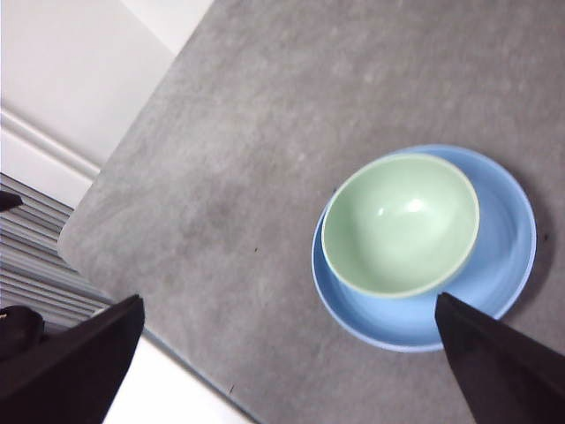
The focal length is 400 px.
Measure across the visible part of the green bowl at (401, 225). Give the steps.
True span ≈ 13.5 cm
Opposite edges: (323, 225), (478, 225)
Span in pixels = 478 - 323 = 155 px
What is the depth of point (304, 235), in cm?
46.0
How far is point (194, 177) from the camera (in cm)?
62.8
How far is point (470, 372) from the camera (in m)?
0.103
